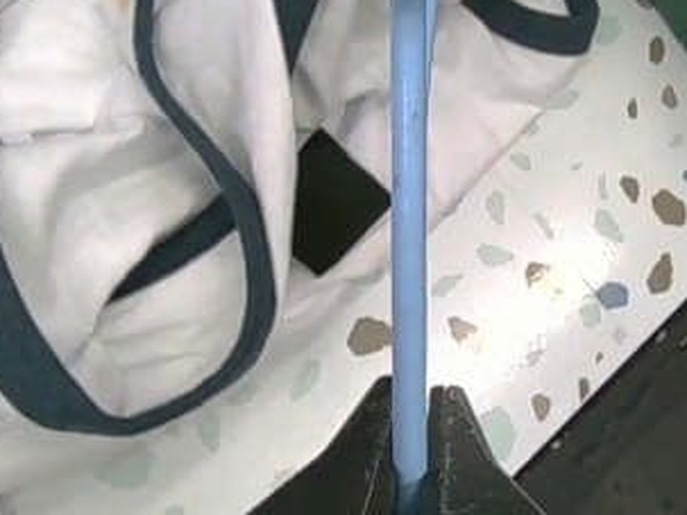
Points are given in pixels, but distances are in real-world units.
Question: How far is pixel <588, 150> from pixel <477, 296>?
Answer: 83 mm

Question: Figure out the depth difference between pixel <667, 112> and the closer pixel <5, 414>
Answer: 125 mm

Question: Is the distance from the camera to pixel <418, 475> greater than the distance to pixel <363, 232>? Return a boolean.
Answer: false

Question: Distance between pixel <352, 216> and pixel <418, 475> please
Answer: 224 mm

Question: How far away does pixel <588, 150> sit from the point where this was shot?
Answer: 377 mm

